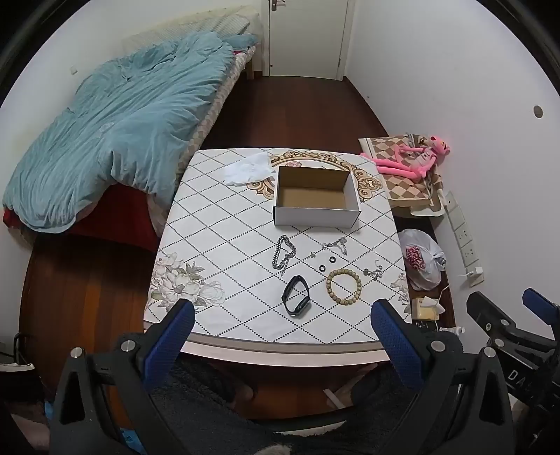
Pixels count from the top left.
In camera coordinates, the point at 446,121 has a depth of 69cm.
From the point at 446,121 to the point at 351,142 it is 73cm.
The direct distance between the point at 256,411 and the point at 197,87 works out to 126cm.
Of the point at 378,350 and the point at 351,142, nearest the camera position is the point at 378,350.
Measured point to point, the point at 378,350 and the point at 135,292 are 98cm apart.
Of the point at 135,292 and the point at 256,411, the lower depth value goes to the point at 256,411.
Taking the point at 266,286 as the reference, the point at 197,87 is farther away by 23cm.
